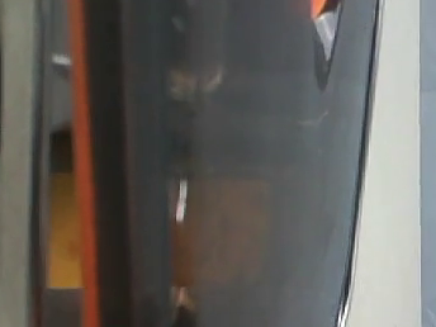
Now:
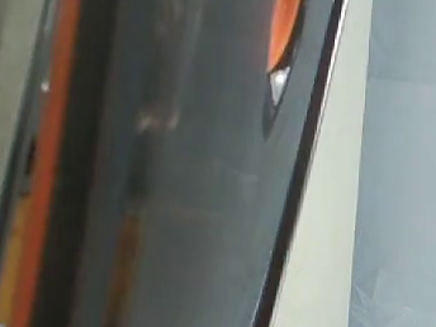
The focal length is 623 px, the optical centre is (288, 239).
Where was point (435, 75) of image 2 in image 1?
out of view
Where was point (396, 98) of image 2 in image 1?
out of view
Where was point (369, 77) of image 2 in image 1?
[421, 91]
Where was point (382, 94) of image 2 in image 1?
out of view
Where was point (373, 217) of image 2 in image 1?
out of view
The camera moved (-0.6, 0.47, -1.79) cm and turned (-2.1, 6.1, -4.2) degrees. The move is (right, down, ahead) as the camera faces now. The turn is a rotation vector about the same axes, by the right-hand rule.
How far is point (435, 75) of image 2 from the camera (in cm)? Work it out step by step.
Same point in image 1: out of view, so can't triangulate
Depth by eye: about 56.0 cm
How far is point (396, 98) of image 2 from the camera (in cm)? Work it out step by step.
Same point in image 1: out of view, so can't triangulate
Depth by eye: about 58.2 cm
